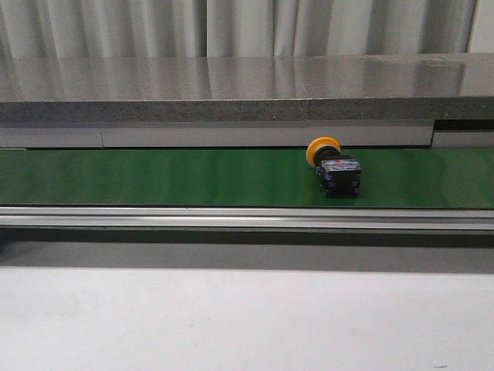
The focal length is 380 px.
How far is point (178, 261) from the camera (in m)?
0.392
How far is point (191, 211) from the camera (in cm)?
36.5
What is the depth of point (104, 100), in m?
0.660
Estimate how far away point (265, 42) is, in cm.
120.4
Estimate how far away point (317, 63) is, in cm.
125.5
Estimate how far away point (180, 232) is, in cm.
44.1
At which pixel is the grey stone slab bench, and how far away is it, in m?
(35, 90), 1.298 m
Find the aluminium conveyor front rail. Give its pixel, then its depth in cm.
(126, 218), 36.9 cm
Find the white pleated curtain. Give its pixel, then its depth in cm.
(29, 28), 125.0 cm
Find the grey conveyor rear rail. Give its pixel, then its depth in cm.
(440, 133), 67.2 cm
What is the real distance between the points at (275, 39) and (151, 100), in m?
0.690
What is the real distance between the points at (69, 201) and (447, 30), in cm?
128.6
